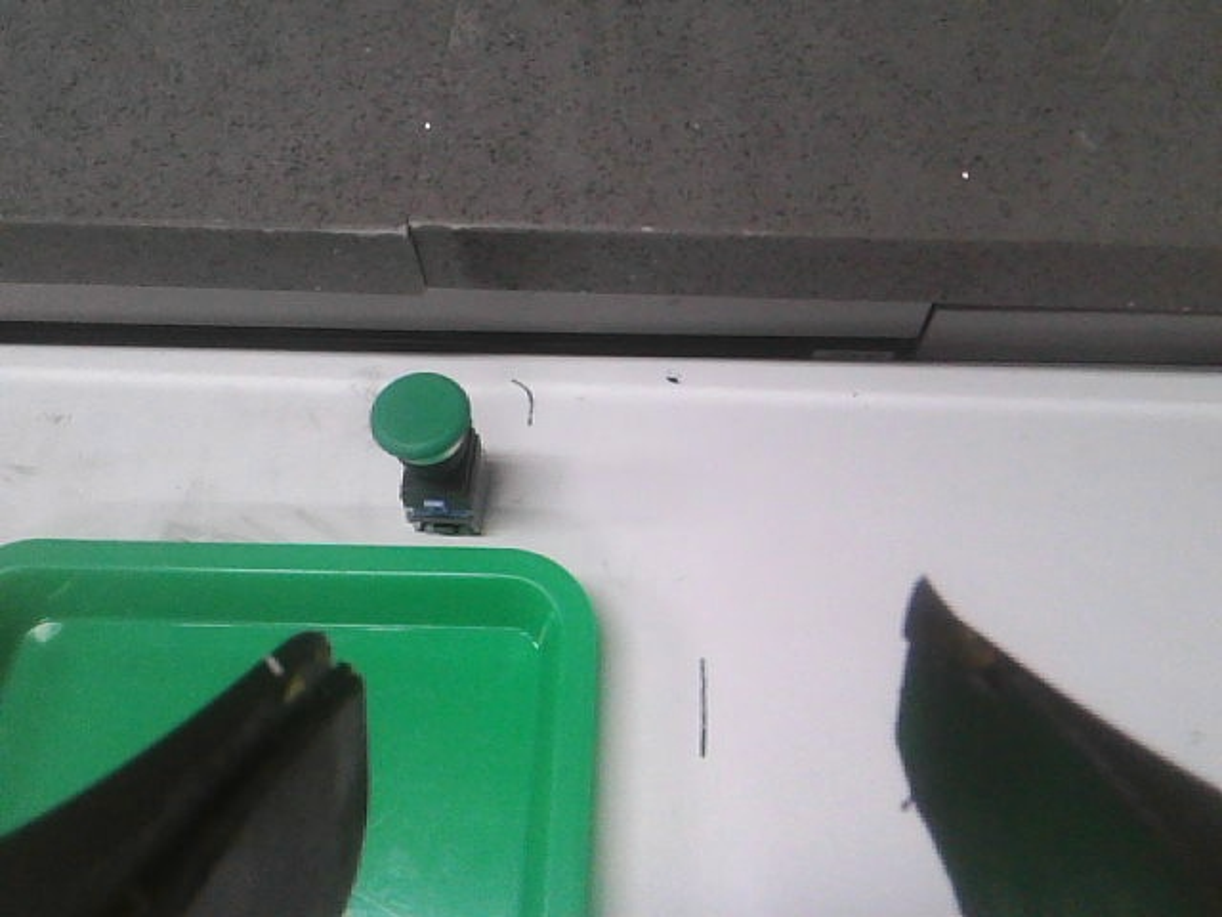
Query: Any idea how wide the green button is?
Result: 3.7 cm.
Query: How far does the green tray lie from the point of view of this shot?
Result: 38.3 cm.
